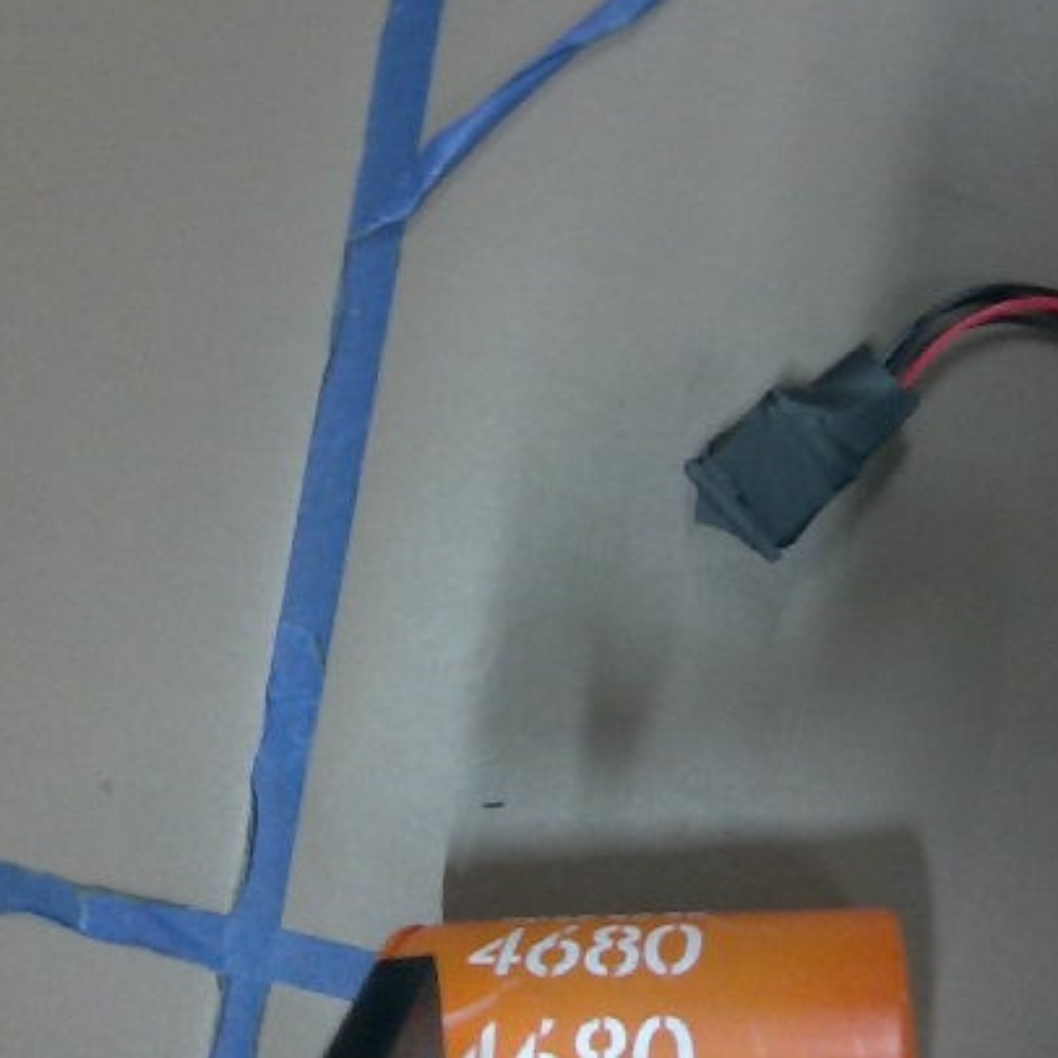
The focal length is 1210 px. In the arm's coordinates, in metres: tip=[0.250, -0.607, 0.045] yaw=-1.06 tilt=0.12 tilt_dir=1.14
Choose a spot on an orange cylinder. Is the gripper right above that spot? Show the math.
Orange cylinder: pixel (650, 1035)
Spot straight below the gripper: (799, 930)
Offset right in the image ≈ -0.022 m
Offset up in the image ≈ -0.012 m
Image right, in the arm's axes = (cos(yaw), sin(yaw)) = (cos(-1.06), sin(-1.06)) = (0.489, -0.872)
Image up, in the arm's axes = (-sin(yaw), cos(yaw)) = (0.872, 0.489)
Move = offset right × image right + offset up × image up = -0.022 × (0.489, -0.872) + (-0.012) × (0.872, 0.489) = (-0.021, 0.013) m
Target = tip + move = (0.250, -0.607) + (-0.021, 0.013) = (0.229, -0.594) m
Distance to move = √((-0.021)² + 0.013²) = 0.025 m
Lined up (within 0.02 m)? 0.025 ≥ 0.02, so no
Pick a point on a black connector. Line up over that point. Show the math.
Black connector: pixel (777, 467)
Spot straight below the gripper: (799, 930)
Offset right in the image ≈ -0.002 m
Offset up in the image ≈ 0.069 m
Image right, in the arm's axes = (cos(yaw), sin(yaw)) = (cos(-1.06), sin(-1.06)) = (0.489, -0.872)
Image up, in the arm's axes = (-sin(yaw), cos(yaw)) = (0.872, 0.489)
Move = offset right × image right + offset up × image up = -0.002 × (0.489, -0.872) + 0.069 × (0.872, 0.489) = (0.059, 0.035) m
Target = tip + move = (0.250, -0.607) + (0.059, 0.035) = (0.309, -0.572) m
Distance to move = √(0.059² + 0.035²) = 0.069 m
Already lined up (within 0.02 m)? 0.069 ≥ 0.02, so no
